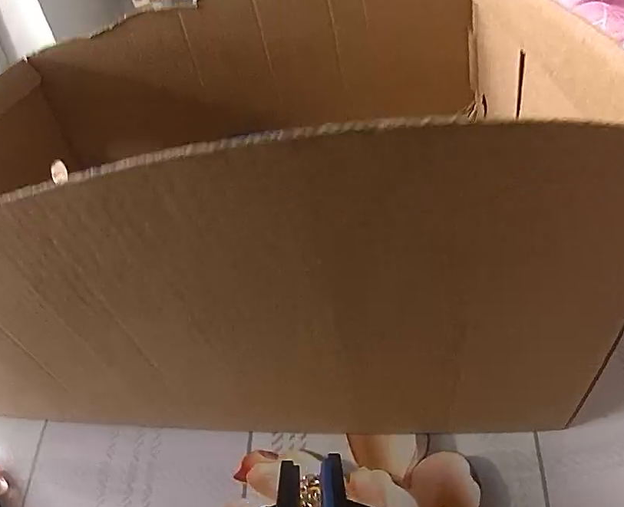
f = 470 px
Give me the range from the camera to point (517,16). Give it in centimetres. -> About 15cm
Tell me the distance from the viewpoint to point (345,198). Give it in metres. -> About 0.08m
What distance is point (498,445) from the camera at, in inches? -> About 5in
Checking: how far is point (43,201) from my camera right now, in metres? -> About 0.08m
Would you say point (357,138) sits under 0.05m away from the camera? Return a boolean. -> False
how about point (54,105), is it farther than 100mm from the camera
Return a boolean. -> True
